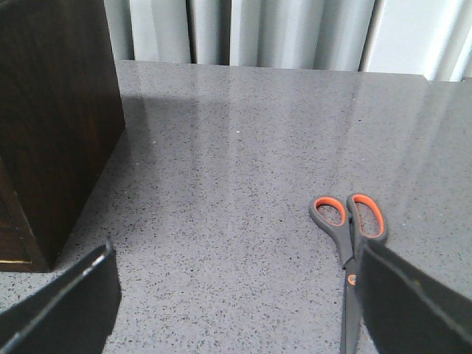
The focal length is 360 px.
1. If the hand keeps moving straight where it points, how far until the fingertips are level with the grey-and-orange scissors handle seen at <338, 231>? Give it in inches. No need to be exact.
About 8 in, forward only.
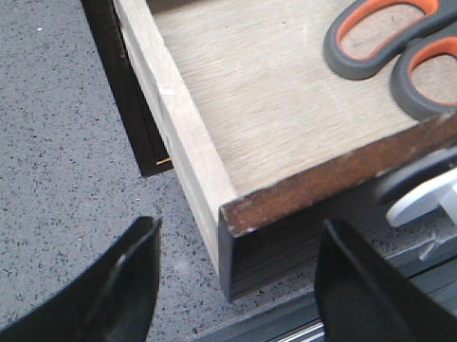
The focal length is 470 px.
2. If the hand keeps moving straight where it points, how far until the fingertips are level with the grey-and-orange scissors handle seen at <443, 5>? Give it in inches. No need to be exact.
About 6 in, forward only.
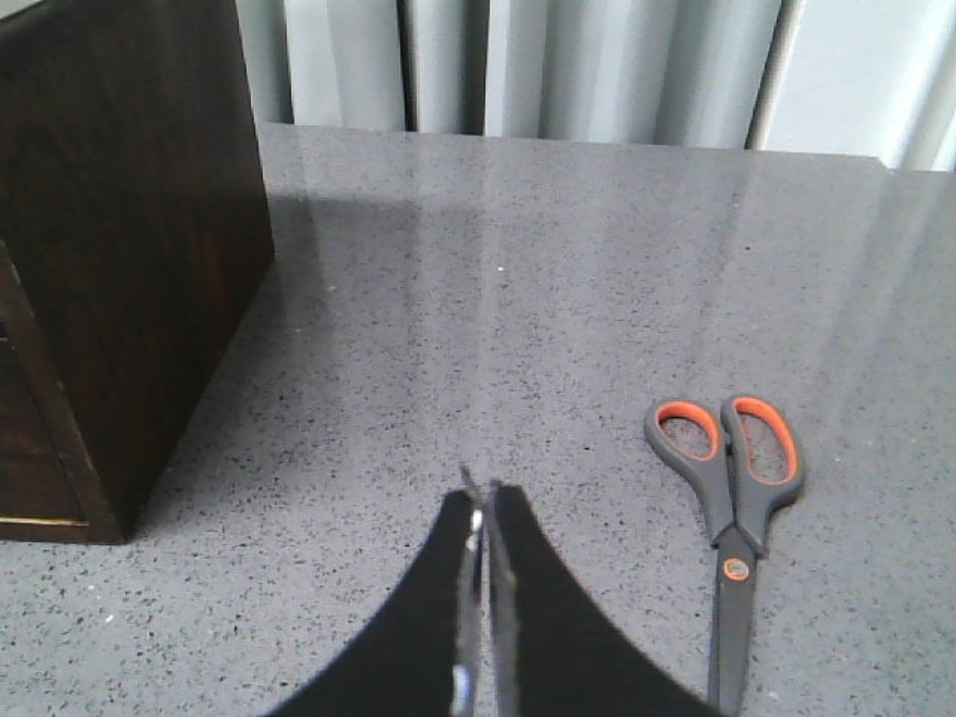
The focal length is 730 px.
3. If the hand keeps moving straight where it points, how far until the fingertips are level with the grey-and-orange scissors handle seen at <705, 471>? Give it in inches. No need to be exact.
About 8 in, forward only.
